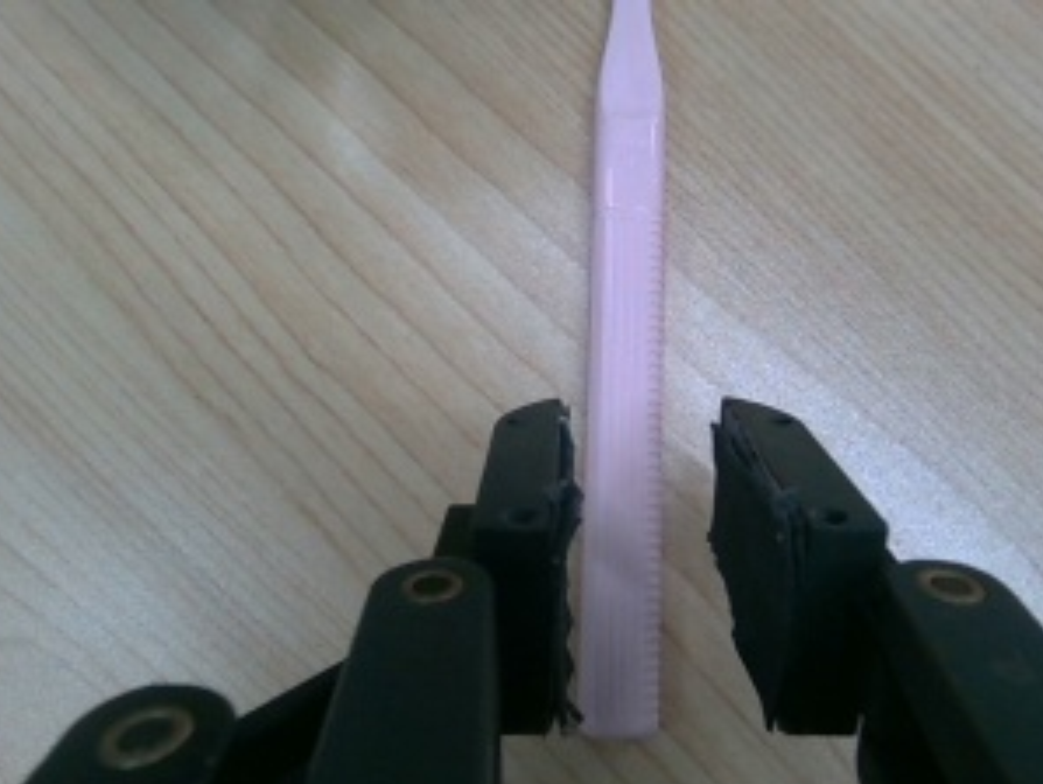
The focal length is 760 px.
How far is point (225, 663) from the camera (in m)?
0.130
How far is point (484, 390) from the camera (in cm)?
13.4
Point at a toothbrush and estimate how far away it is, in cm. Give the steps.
Pixel: (621, 481)
Edge pixels: (588, 368), (658, 369)
Size in pixels = √((658 - 588)² + (369 - 368)²) = 70 px
Real size ≈ 1.2 cm
Distance from the camera = focal length × real size / size in pixels = 760 × 1.2 / 70 = 13.0 cm
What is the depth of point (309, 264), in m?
0.141
